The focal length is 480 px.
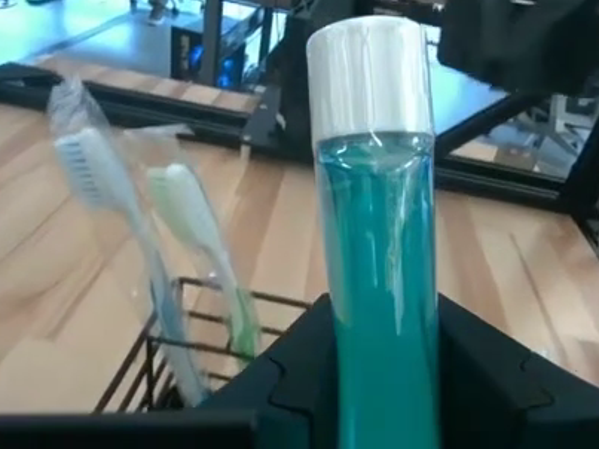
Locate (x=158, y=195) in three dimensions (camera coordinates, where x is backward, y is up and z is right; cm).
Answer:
(-15.8, 0.9, -4.5)

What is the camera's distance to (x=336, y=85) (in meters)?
0.09

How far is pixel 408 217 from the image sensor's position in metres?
0.08

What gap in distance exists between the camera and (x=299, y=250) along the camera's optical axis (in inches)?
17.30

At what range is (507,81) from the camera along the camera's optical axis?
0.18 metres

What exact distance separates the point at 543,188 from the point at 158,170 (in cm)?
55.9

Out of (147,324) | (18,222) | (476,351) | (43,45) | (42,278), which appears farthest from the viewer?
(43,45)

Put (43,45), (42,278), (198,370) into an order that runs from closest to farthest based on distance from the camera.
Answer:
(198,370), (42,278), (43,45)

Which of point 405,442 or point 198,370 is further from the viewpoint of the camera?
point 198,370

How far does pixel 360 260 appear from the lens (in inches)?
3.25

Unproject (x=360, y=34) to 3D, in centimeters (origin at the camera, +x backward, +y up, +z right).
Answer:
(-8.3, 3.3, 1.1)

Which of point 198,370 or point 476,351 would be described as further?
point 198,370

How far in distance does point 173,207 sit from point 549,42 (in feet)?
0.53

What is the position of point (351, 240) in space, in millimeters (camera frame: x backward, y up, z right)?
(-83, -3, 9)

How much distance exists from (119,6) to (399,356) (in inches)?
174.63

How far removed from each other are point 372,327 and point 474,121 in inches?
20.20

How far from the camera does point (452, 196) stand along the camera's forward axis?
22.48 inches

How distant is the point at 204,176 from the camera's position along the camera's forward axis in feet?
1.72

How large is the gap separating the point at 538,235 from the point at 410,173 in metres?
0.51

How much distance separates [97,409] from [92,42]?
341.6cm

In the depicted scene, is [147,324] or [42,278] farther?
[42,278]

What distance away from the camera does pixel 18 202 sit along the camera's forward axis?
1.436 feet

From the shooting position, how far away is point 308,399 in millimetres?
61
